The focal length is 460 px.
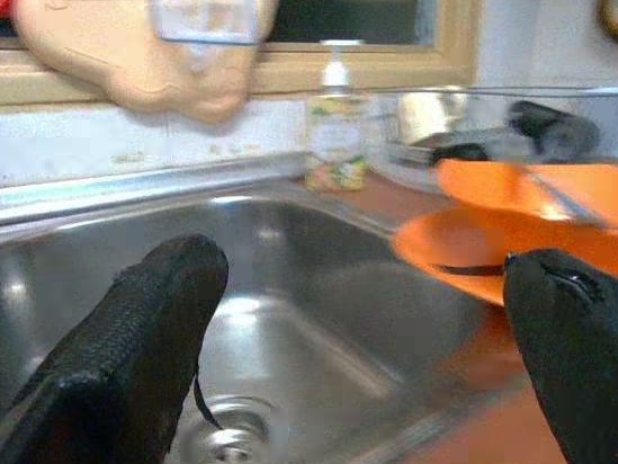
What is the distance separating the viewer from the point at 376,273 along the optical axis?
433mm

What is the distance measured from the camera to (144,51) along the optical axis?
20.76 inches

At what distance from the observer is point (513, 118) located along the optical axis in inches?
27.54

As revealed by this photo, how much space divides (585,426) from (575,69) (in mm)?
944

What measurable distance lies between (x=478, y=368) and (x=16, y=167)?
51.4cm

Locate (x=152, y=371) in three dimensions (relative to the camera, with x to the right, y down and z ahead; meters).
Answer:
(-0.023, 0.021, 0.069)

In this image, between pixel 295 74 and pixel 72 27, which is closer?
pixel 72 27

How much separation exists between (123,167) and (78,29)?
15.6 centimetres

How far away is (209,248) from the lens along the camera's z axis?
9.7cm

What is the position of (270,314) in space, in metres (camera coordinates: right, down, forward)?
(-0.047, 0.102, 0.564)

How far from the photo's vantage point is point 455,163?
38.0cm

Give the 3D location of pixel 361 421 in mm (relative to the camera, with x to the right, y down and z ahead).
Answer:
(24, 85, 201)

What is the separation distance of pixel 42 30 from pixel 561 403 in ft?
1.868

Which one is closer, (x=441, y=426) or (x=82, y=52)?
(x=441, y=426)

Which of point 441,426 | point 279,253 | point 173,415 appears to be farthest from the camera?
point 279,253

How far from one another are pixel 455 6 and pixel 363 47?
202 mm

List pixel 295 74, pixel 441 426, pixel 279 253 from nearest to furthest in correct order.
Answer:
pixel 441 426, pixel 279 253, pixel 295 74

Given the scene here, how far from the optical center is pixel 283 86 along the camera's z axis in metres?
0.647

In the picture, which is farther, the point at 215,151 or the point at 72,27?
the point at 215,151

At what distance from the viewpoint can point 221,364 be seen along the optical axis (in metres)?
0.498

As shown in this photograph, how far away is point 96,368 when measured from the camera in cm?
5.9

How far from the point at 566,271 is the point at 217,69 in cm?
55.9

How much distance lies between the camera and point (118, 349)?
6.3 cm
